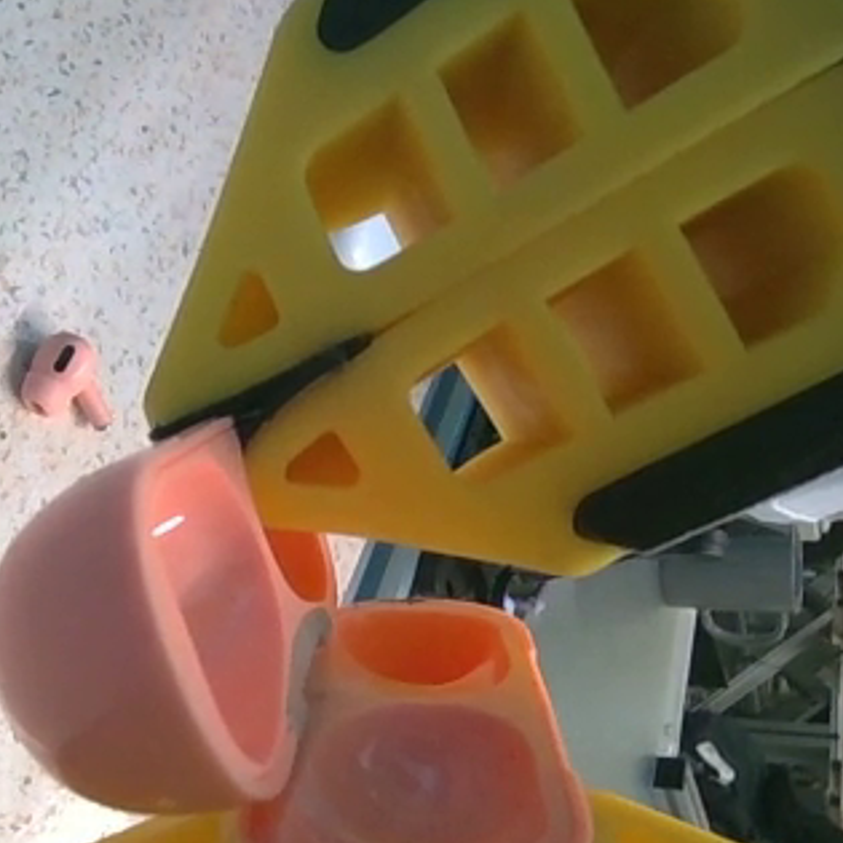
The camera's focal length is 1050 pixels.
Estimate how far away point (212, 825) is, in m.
0.076
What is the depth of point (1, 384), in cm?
26.5
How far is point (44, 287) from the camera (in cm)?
28.0
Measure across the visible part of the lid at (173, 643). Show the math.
True size ≈ 2.1 cm
Edges: (59, 499), (282, 780)
Size in pixels = √((282 - 59)² + (780 - 499)²) = 359 px
